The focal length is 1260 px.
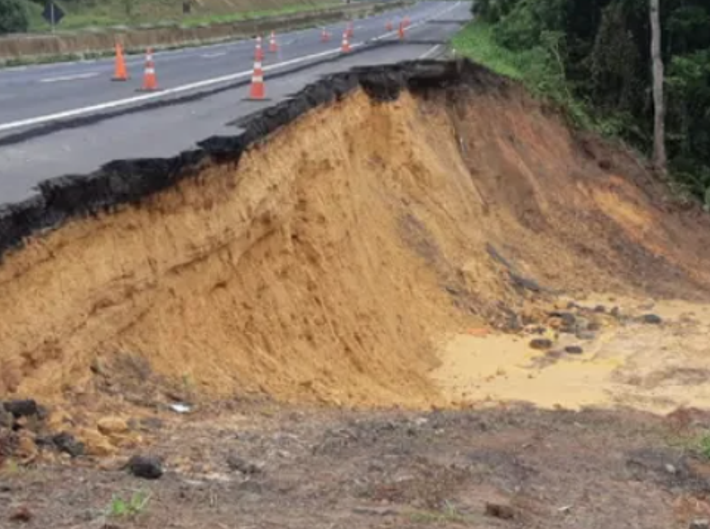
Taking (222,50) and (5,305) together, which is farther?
(222,50)

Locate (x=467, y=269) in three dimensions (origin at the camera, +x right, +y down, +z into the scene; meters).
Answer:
(1.51, 0.08, 17.20)

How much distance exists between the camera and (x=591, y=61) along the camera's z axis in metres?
26.6

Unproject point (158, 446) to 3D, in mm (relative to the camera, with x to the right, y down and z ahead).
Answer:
(-1096, 1017, 6920)

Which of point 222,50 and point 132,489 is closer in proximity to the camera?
point 132,489

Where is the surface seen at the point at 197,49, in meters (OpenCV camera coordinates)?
(-4.84, -6.54, 38.28)

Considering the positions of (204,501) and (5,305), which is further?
(5,305)

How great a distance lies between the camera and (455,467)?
7274 mm

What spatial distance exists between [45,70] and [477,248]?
12.1m

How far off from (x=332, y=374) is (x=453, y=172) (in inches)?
323

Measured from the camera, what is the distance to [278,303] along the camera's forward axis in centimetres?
1194

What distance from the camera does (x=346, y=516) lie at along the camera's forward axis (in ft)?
18.4

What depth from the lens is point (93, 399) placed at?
7.66 m

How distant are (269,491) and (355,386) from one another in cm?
569

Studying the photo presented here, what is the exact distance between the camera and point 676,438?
10.0 metres

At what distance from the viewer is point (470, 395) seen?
13.1m

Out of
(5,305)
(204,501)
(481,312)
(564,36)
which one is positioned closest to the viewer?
(204,501)

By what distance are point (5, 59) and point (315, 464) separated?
81.2 feet

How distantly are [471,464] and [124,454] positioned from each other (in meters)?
2.10

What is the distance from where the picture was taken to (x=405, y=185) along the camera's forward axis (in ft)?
57.7

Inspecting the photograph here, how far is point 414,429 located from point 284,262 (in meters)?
4.23

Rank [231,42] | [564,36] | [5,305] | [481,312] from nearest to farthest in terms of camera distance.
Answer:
[5,305] < [481,312] < [564,36] < [231,42]

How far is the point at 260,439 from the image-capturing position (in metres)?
7.47
